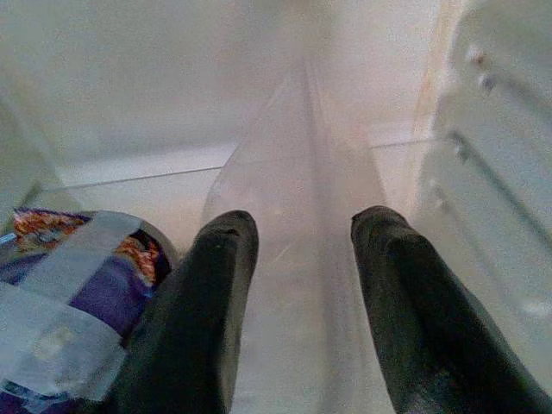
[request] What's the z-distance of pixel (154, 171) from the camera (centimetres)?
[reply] 28.5 centimetres.
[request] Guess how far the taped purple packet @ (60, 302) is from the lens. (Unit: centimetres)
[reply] 15.6 centimetres.
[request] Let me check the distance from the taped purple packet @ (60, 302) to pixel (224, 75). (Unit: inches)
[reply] 6.6 inches.
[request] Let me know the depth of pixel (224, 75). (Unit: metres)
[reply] 0.239 metres.
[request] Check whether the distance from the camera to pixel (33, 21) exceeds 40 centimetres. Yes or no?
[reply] No.
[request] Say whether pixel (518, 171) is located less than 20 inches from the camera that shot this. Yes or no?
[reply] Yes.
